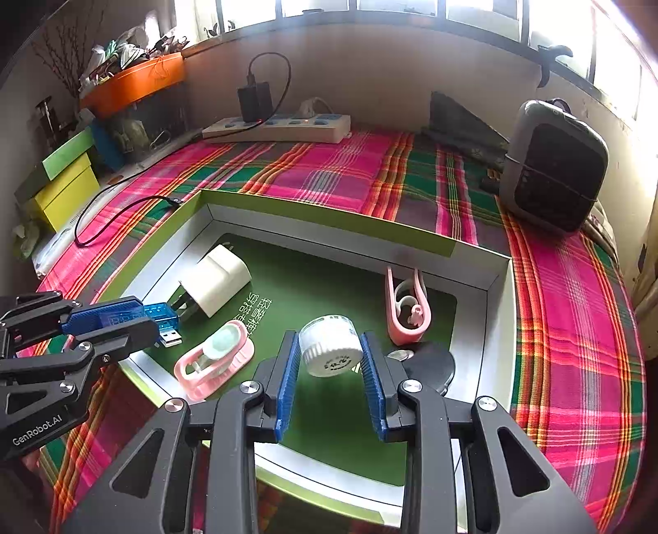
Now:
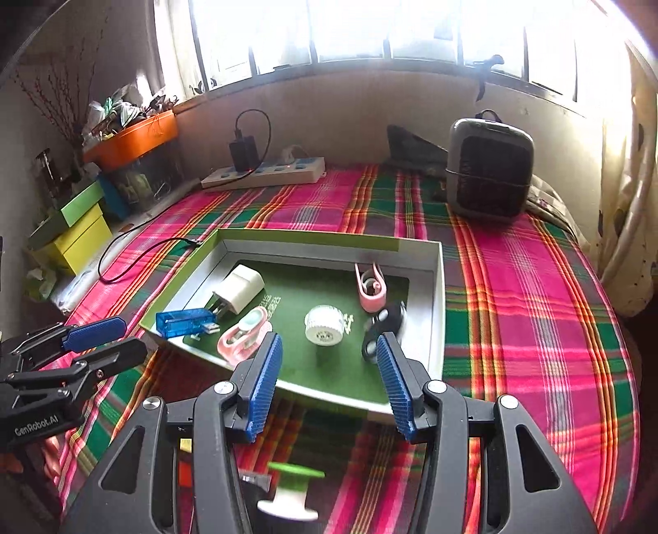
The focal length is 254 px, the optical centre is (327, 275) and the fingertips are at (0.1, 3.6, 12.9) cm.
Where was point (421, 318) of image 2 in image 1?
[468, 362]
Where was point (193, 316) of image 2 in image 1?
[151, 314]
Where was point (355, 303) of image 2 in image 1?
[372, 325]
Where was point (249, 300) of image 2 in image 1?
[225, 299]
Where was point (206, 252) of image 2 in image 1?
[184, 218]
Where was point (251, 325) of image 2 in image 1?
[221, 352]
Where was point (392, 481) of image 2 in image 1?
out of view
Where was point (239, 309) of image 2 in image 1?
[211, 312]
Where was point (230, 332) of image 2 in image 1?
[190, 356]
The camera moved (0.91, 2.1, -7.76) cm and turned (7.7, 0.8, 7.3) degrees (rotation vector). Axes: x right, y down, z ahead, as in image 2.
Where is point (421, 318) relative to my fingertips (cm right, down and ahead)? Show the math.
Match in image 1: (468, 362)
Lens distortion: too large to triangulate
Estimated depth ≈ 19.5 cm
Right of the camera ≈ 7.7 cm
Down from the camera ≈ 3.5 cm
Offset = (right, down, depth) − fingertips = (7.7, 3.5, 19.5) − (0.1, 3.6, 12.9) = (7.6, -0.1, 6.6) cm
Would closing now pinch that exact spot? no
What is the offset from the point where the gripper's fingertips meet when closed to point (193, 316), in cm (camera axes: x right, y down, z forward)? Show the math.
Match in image 1: (151, 314)
Lens distortion: too large to triangulate
Estimated depth ≈ 19.3 cm
Right of the camera ≈ -11.5 cm
Down from the camera ≈ 3.4 cm
Offset = (right, down, depth) − fingertips = (-11.5, 3.4, 19.3) − (0.1, 3.6, 12.9) = (-11.6, -0.2, 6.4) cm
Would closing now pinch that exact spot? no
